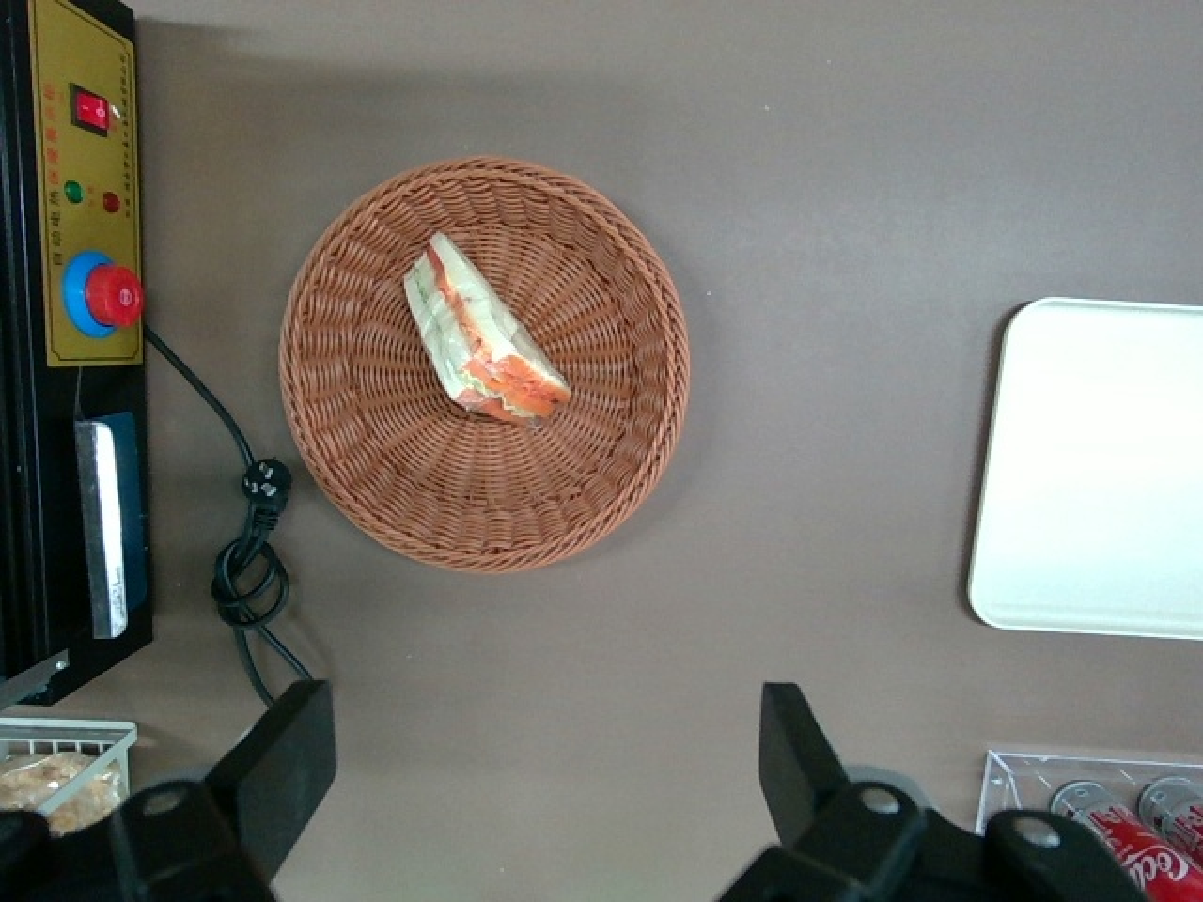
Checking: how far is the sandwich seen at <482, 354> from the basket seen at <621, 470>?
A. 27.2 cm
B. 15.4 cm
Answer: B
